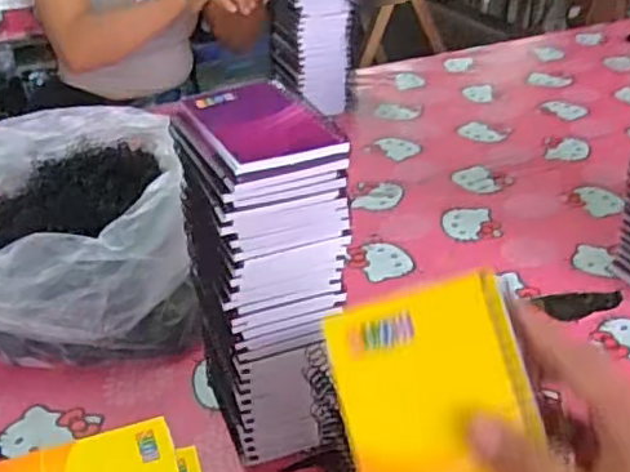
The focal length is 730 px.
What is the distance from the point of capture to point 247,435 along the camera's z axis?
0.612 metres

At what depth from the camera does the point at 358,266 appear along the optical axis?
2.895ft

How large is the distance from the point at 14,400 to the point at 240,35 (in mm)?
1002

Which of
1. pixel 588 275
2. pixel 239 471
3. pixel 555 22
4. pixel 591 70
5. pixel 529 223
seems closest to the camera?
pixel 239 471

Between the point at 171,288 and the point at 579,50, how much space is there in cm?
115.6

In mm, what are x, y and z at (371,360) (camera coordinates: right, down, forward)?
(25, 56, 329)

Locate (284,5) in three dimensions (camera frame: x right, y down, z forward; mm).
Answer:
(-51, -386, 1242)

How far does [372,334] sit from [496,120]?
3.221 feet

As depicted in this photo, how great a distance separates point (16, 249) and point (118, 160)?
217 millimetres

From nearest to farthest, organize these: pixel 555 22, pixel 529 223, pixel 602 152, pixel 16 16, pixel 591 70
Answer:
pixel 529 223, pixel 602 152, pixel 591 70, pixel 16 16, pixel 555 22

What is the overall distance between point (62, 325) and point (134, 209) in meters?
0.133

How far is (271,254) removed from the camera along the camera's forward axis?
51.5 centimetres

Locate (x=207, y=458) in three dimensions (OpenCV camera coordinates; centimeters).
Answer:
(-9.4, 19.3, 63.1)

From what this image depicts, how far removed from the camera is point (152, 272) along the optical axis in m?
0.731

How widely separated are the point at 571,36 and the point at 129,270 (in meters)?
1.284

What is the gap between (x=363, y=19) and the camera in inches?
113.13

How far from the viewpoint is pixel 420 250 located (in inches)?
35.63

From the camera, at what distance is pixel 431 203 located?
1008 millimetres

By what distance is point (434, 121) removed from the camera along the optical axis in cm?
126.4

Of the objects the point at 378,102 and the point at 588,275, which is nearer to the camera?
the point at 588,275

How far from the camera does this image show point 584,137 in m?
1.171

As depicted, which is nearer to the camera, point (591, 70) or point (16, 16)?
point (591, 70)

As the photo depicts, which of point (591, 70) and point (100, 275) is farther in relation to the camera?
point (591, 70)
